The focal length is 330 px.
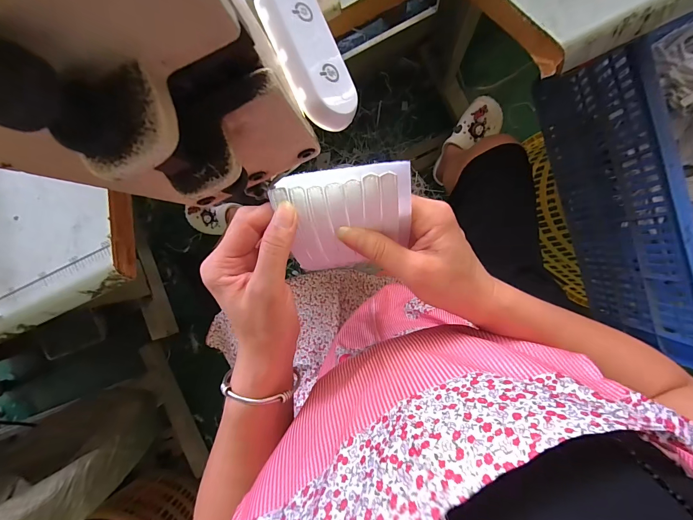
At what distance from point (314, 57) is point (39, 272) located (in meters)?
0.466

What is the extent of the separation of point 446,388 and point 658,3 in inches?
17.48

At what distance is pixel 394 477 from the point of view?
171 mm

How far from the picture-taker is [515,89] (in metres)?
1.019

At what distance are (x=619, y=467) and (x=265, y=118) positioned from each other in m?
0.223

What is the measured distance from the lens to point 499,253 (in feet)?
1.639

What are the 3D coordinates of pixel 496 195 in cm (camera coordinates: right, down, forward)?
(22.9, -9.9, 50.6)

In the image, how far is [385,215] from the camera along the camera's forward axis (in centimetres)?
25.5

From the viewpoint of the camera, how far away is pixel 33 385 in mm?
1261

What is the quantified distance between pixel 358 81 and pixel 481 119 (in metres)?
0.407

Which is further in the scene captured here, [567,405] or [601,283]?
[601,283]

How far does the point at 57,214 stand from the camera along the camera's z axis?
1.353ft

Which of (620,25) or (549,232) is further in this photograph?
(549,232)

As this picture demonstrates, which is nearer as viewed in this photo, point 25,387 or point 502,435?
point 502,435

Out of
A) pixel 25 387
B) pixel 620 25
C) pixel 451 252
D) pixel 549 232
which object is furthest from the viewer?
pixel 25 387

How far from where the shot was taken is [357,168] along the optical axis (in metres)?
0.229

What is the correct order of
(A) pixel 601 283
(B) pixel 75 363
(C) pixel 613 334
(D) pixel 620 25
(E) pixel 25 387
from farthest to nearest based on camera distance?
(E) pixel 25 387, (B) pixel 75 363, (A) pixel 601 283, (D) pixel 620 25, (C) pixel 613 334

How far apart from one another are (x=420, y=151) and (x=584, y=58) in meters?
0.694

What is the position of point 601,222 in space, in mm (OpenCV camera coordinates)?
(487, -71, 631)

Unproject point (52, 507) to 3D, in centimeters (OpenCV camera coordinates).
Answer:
(-48.2, 40.5, 54.1)

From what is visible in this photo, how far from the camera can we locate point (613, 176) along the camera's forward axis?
0.577 m

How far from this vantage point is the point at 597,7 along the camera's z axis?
1.094 ft

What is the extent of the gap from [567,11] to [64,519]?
1017 millimetres
